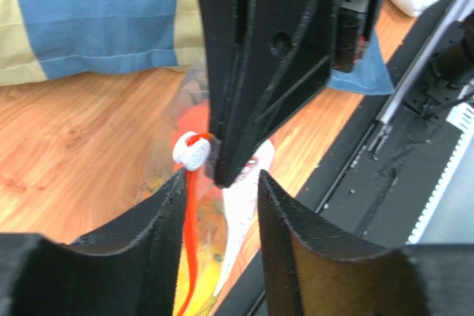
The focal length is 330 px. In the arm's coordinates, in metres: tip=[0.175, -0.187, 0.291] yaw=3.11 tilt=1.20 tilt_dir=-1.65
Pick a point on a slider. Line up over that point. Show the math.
Slider: at (191, 151)
Spot straight below the gripper: (219, 182)
Error right in the image ≈ -0.014 m
Error up in the image ≈ 0.011 m
Image right, in the arm's axes = (cos(yaw), sin(yaw)) = (cos(3.11), sin(3.11)) = (-1.000, 0.032)
Image up, in the arm's axes = (-sin(yaw), cos(yaw)) = (-0.032, -1.000)
Move = error right × image right + error up × image up = -0.014 × (-1.000, 0.032) + 0.011 × (-0.032, -1.000) = (0.014, -0.011) m
Target = tip + move = (0.175, -0.187) + (0.014, -0.011) = (0.189, -0.198) m
Length of the move = √(0.014² + (-0.011)²) = 0.018 m
Lined up already (within 0.02 m)? 0.018 < 0.02, so yes
